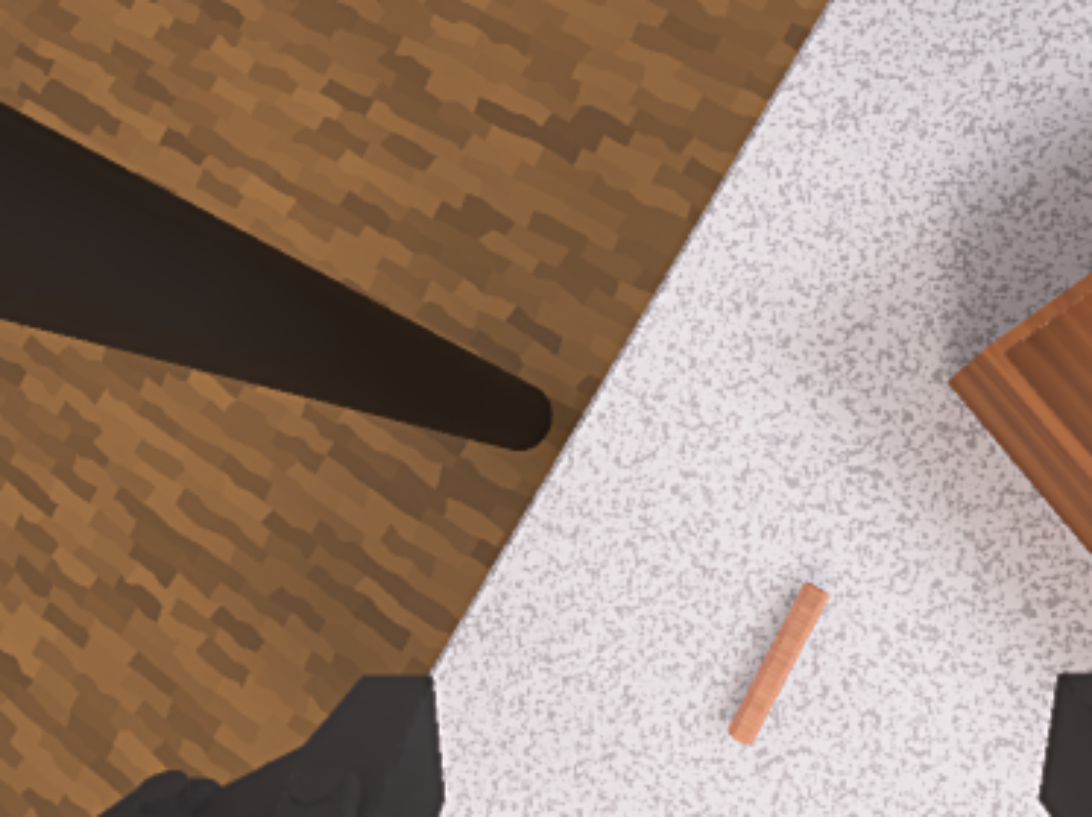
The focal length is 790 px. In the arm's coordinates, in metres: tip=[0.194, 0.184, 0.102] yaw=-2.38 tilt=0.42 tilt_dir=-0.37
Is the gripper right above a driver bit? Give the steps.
Driver bit: pixel (777, 663)
Where the gripper would land: (764, 629)
Gap right in the image: about 0.004 m
Gap up in the image: about -0.008 m
Image right, in the arm's axes = (cos(yaw), sin(yaw)) = (cos(-2.38), sin(-2.38)) = (-0.724, -0.690)
Image up, in the arm's axes = (-sin(yaw), cos(yaw)) = (0.690, -0.724)
Move = gap right * image right + gap up * image up = 0.004 * (-0.724, -0.690) + (-0.008) * (0.690, -0.724) = (-0.008, 0.003) m
Target = tip + move = (0.194, 0.184) + (-0.008, 0.003) = (0.186, 0.187) m
Distance to move = sqrt((-0.008)^2 + 0.003^2) = 0.009 m
Lined up (within 0.02 m)? 0.009 < 0.02, so yes
